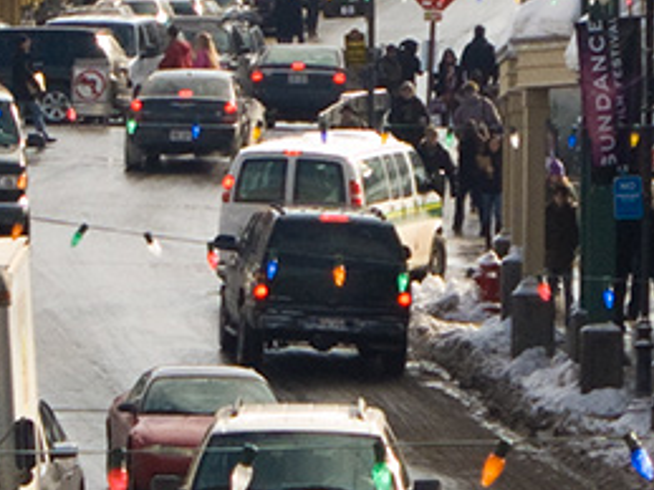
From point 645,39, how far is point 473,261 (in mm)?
14535

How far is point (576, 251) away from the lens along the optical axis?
166 ft

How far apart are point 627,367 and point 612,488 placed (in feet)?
21.6

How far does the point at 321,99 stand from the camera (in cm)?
7116

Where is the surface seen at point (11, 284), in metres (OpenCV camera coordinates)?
(-2.14, 0.27, 29.62)

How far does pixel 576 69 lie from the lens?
50744mm

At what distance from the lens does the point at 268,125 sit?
70.6 m

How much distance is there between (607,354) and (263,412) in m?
14.0

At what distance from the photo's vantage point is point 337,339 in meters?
44.2

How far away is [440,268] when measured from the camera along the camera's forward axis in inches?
2141

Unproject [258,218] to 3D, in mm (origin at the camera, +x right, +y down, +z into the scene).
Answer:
(-693, -271, 44332)

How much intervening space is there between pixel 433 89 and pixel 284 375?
96.8ft

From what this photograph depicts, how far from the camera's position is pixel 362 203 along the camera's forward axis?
160ft

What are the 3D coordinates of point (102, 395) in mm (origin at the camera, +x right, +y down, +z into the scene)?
(-2214, 1480, 42987)

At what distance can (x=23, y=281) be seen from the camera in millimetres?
30624

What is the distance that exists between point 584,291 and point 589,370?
5.97m

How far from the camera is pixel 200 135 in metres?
64.0

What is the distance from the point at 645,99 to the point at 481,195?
50.8 ft
